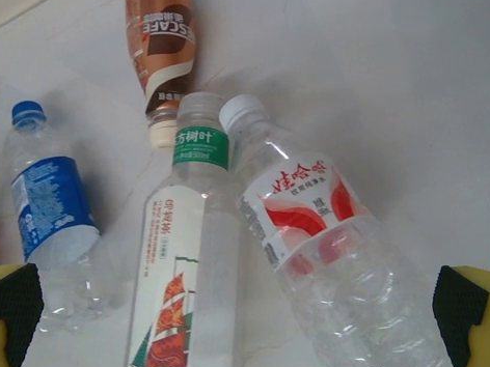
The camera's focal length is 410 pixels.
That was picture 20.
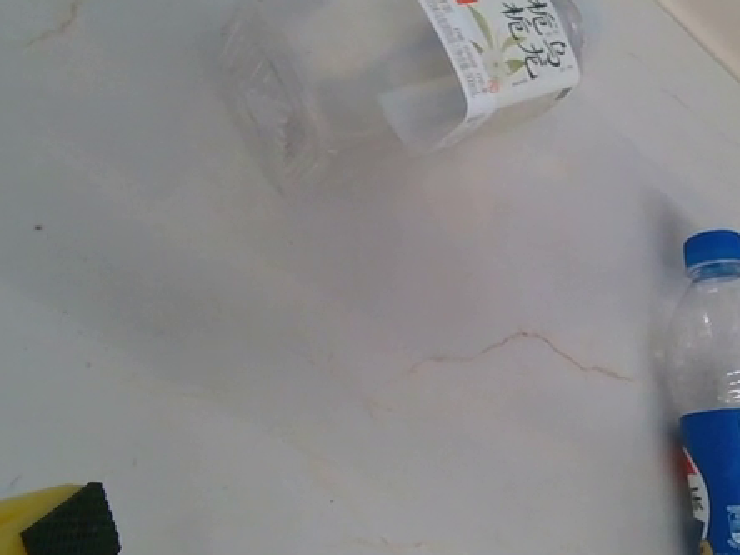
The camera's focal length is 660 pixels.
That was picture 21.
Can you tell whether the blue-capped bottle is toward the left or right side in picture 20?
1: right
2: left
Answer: 2
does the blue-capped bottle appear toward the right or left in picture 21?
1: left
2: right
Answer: 2
